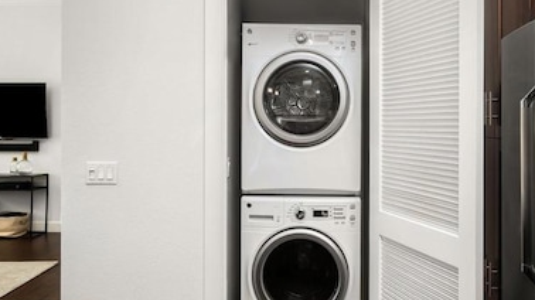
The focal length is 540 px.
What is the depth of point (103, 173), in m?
2.652
